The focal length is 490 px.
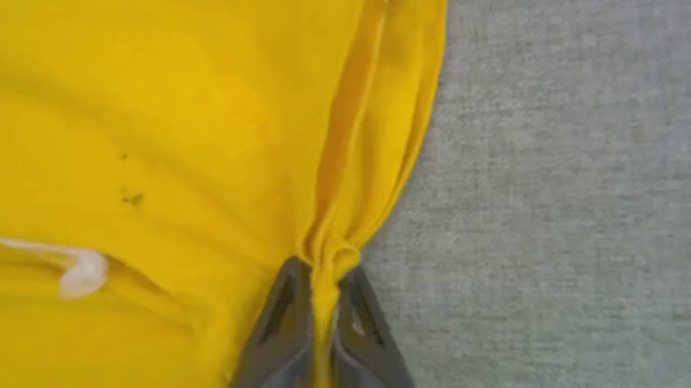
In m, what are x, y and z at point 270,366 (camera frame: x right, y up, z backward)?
(-0.011, -0.025, -0.070)

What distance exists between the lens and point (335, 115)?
0.317 ft

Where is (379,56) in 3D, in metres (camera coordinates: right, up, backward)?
(0.007, 0.027, -0.098)

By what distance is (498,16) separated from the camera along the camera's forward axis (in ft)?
0.331

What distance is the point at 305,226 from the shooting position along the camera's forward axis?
0.095 meters

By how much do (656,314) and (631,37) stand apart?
0.166 ft

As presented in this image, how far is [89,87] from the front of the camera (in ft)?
0.340

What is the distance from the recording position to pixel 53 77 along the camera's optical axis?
0.105m

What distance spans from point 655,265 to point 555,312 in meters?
0.019

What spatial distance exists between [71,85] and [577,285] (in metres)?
0.111

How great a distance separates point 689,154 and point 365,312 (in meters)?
0.064

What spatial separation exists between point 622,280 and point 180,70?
95 mm

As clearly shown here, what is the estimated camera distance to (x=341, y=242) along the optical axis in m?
0.094

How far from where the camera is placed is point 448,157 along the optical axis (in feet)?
0.324

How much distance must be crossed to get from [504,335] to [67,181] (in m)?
0.097

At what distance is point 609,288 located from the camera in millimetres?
91

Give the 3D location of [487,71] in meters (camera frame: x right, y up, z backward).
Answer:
(0.027, 0.024, -0.100)

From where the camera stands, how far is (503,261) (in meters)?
0.095
